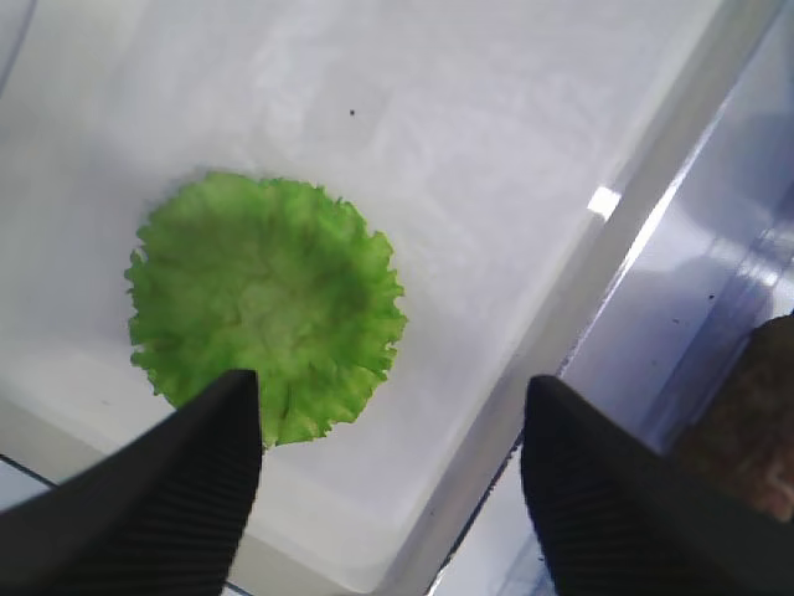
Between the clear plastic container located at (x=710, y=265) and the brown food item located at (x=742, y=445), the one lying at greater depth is the clear plastic container.
